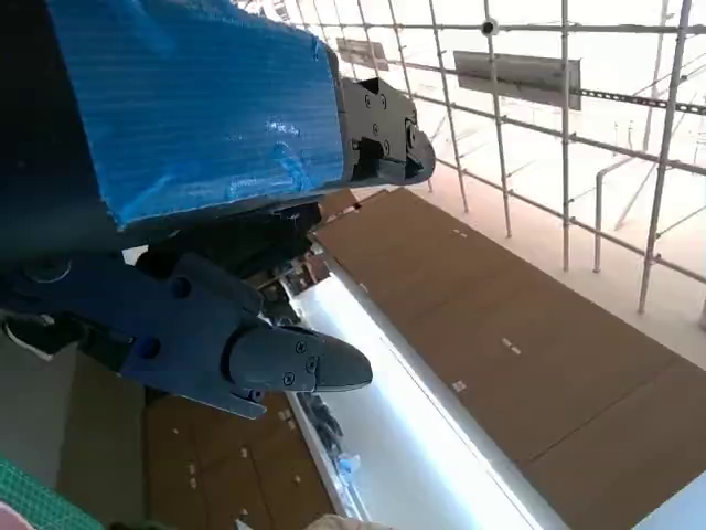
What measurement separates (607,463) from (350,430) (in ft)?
4.029

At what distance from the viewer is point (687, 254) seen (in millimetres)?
2429

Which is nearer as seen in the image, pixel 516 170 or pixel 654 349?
pixel 654 349

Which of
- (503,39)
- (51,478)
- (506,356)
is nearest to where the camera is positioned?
(51,478)

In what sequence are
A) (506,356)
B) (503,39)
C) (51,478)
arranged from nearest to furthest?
(51,478) < (506,356) < (503,39)

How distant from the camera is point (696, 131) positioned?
84.53 inches

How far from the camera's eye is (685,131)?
2186 millimetres

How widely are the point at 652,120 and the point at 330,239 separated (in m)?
2.211

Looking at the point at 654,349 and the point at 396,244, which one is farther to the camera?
the point at 396,244

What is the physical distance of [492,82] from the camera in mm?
3012

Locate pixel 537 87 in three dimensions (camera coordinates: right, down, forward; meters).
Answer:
(1.180, -1.140, 2.722)

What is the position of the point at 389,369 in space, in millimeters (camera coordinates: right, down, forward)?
(229, 607, 2590)

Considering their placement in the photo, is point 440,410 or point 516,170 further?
point 516,170

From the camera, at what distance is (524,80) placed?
2775 millimetres

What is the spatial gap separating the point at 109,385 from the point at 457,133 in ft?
10.460

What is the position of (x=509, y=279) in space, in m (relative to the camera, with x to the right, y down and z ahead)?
(0.902, 0.070, 2.474)

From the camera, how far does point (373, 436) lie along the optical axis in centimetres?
226.5

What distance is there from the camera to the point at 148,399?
2.680 m

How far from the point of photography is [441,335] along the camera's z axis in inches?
91.68

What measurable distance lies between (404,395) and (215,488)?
41.84 inches

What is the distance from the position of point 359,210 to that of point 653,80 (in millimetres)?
2165

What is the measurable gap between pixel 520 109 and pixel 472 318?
5.273 ft

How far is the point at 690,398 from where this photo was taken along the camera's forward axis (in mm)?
1659
